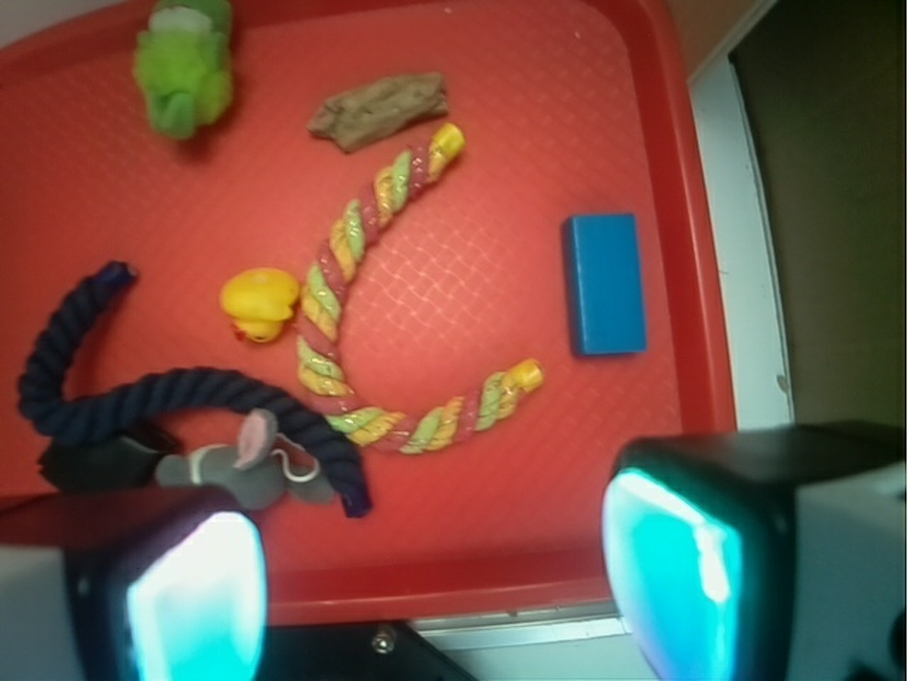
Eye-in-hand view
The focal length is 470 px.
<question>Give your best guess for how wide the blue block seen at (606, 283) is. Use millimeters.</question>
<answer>33 millimeters</answer>
